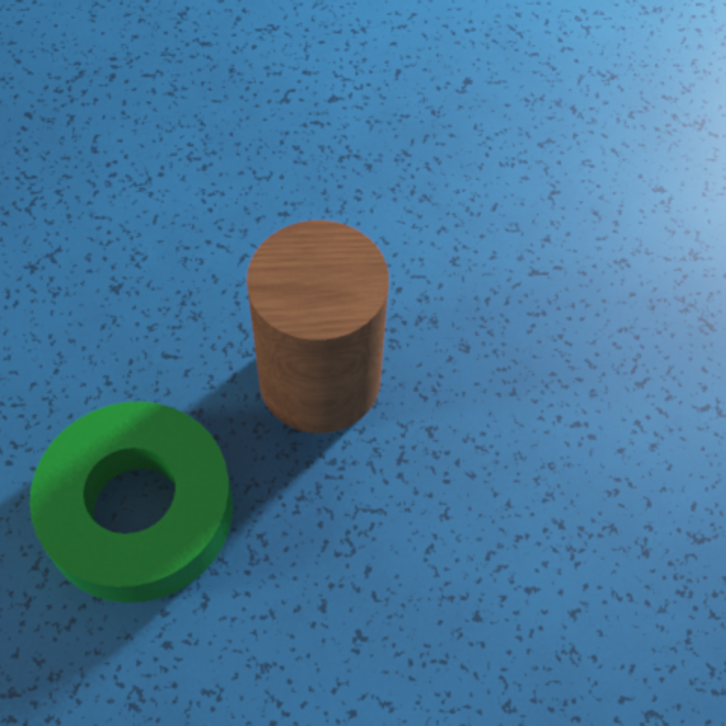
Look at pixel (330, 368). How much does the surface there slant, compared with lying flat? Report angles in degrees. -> 90
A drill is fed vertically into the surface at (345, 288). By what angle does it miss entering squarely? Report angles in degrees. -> 0
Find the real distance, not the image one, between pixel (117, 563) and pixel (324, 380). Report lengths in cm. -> 9
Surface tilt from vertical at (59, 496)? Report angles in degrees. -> 90
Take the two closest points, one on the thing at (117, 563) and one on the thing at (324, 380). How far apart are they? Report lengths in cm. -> 3
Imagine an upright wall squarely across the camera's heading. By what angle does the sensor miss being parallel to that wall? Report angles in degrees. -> 61
